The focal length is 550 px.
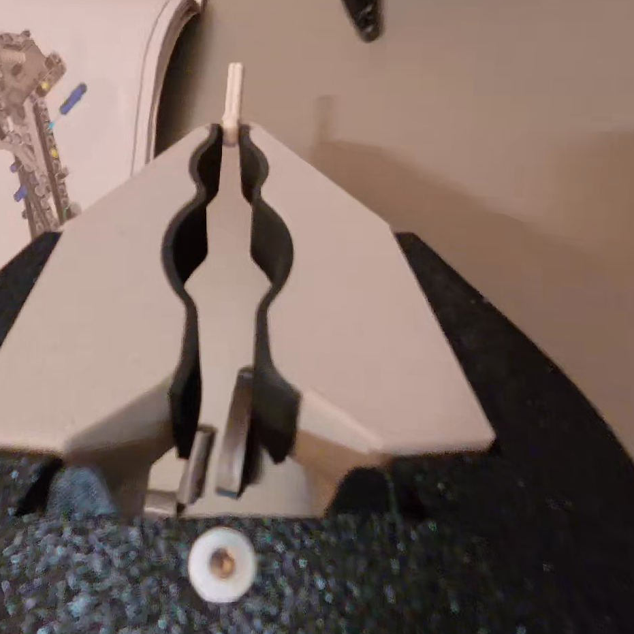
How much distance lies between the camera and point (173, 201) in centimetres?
9.9

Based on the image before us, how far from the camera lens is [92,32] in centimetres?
17.9

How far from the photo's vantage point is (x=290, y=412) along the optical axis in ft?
0.245

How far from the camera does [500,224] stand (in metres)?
0.193

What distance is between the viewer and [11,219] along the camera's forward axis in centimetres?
20.8

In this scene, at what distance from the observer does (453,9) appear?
19.0 centimetres

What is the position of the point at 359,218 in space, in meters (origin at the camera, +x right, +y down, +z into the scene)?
(0.007, -0.019, 0.102)

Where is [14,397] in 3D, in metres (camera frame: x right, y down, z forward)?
(-0.038, 0.010, 0.068)

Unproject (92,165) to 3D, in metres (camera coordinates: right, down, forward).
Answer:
(-0.086, -0.058, 0.193)

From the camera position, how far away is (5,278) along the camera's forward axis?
81mm

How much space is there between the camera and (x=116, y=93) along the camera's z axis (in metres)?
0.182

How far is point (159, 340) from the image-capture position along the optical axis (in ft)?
0.254
